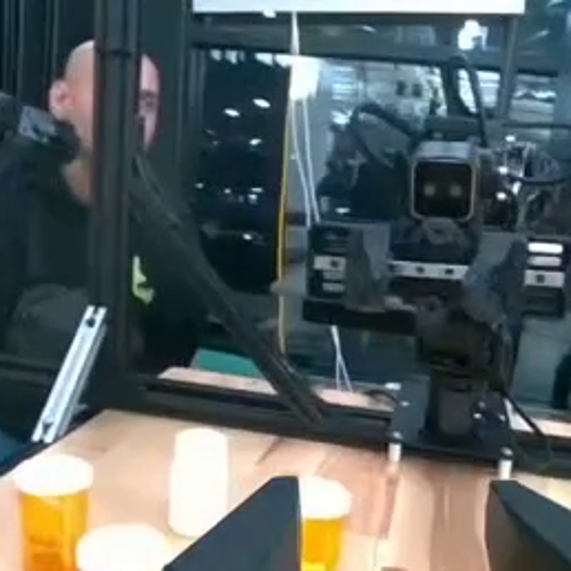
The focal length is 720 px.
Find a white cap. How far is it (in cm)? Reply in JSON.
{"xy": [54, 472], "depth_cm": 45.0}
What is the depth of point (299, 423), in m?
0.74
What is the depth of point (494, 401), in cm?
77.3
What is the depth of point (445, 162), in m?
0.49
